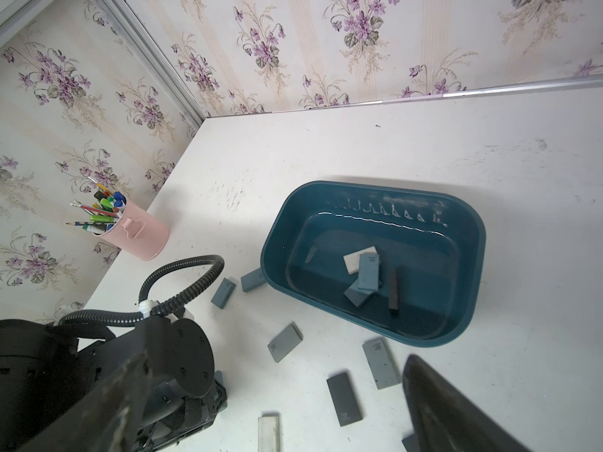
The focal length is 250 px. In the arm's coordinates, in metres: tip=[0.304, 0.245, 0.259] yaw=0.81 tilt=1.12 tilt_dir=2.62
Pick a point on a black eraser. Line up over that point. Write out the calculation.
Black eraser: pixel (340, 387)
Where the gripper would land: (370, 399)
Offset right in the image ≈ -0.030 m
Offset up in the image ≈ 0.011 m
Image right, in the arm's axes = (cos(yaw), sin(yaw)) = (cos(0.81), sin(0.81)) = (0.689, 0.724)
Image up, in the arm's axes = (-sin(yaw), cos(yaw)) = (-0.724, 0.689)
Move = offset right × image right + offset up × image up = -0.030 × (0.689, 0.724) + 0.011 × (-0.724, 0.689) = (-0.029, -0.014) m
Goal = tip + move = (0.304, 0.245) + (-0.029, -0.014) = (0.275, 0.231) m
Length of the move = √((-0.029)² + (-0.014)²) = 0.032 m
Lined up before moving (within 0.02 m)? 0.032 ≥ 0.02, so no
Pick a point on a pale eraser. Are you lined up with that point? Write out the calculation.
Pale eraser: pixel (352, 258)
Where the gripper would land: (370, 399)
Offset right in the image ≈ 0.010 m (measured parallel to the ground, though from here the point appears left of the landing spot)
Offset up in the image ≈ 0.157 m
Image right, in the arm's axes = (cos(yaw), sin(yaw)) = (cos(0.81), sin(0.81)) = (0.689, 0.724)
Image up, in the arm's axes = (-sin(yaw), cos(yaw)) = (-0.724, 0.689)
Move = offset right × image right + offset up × image up = 0.010 × (0.689, 0.724) + 0.157 × (-0.724, 0.689) = (-0.107, 0.115) m
Goal = tip + move = (0.304, 0.245) + (-0.107, 0.115) = (0.197, 0.360) m
Length of the move = √((-0.107)² + 0.115²) = 0.157 m
Lined up (within 0.02 m)? 0.157 ≥ 0.02, so no
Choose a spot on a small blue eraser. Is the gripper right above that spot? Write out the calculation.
Small blue eraser: pixel (227, 286)
Where the gripper would land: (370, 399)
Offset right in the image ≈ -0.202 m
Offset up in the image ≈ 0.153 m
Image right, in the arm's axes = (cos(yaw), sin(yaw)) = (cos(0.81), sin(0.81)) = (0.689, 0.724)
Image up, in the arm's axes = (-sin(yaw), cos(yaw)) = (-0.724, 0.689)
Move = offset right × image right + offset up × image up = -0.202 × (0.689, 0.724) + 0.153 × (-0.724, 0.689) = (-0.250, -0.041) m
Goal = tip + move = (0.304, 0.245) + (-0.250, -0.041) = (0.054, 0.204) m
Length of the move = √((-0.250)² + (-0.041)²) = 0.253 m
Lined up (within 0.02 m)? 0.253 ≥ 0.02, so no
